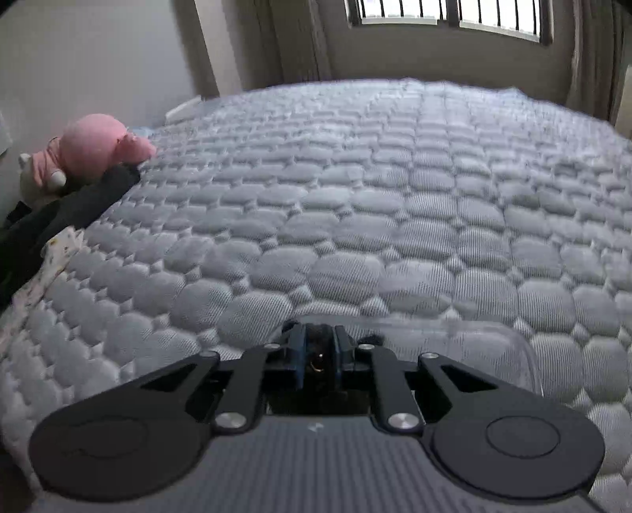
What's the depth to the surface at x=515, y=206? The camera sees the surface at x=515, y=206 at a depth of 33.6cm.
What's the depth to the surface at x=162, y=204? The camera sees the surface at x=162, y=204 at a depth of 48.7cm.
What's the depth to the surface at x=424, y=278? The camera sees the surface at x=424, y=278 at a depth of 27.8cm.
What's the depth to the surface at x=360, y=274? The camera sees the surface at x=360, y=274 at a depth of 29.4cm.
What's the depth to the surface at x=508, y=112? The camera sees the surface at x=508, y=112 at a depth of 61.5cm.
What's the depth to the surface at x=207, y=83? The camera sees the surface at x=207, y=83 at a depth of 127.5cm.
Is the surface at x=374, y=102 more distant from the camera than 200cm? no
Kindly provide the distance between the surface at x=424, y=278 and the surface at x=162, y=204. The actual distance between the surface at x=424, y=278 and the surface at x=162, y=204 is close to 46.2cm.
